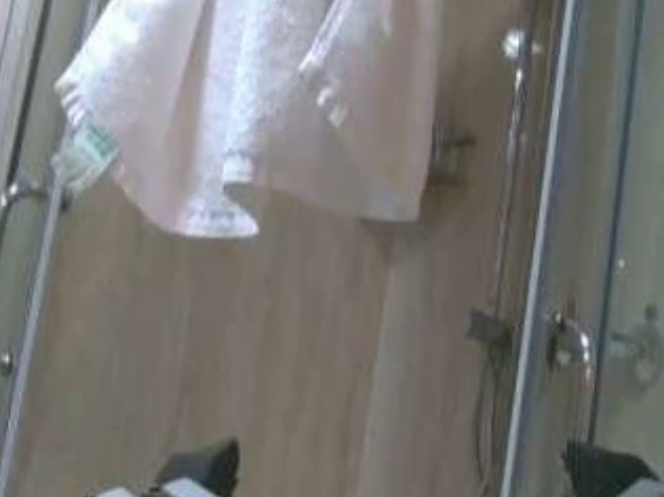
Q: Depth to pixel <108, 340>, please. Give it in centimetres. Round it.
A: 124 centimetres
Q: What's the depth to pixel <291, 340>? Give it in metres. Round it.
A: 1.43 metres
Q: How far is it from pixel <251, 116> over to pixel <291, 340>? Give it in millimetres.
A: 964 millimetres
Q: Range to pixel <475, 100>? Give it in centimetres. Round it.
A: 138 centimetres
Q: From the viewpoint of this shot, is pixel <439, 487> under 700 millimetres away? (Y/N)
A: N
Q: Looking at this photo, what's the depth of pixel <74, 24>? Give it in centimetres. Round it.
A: 77 centimetres
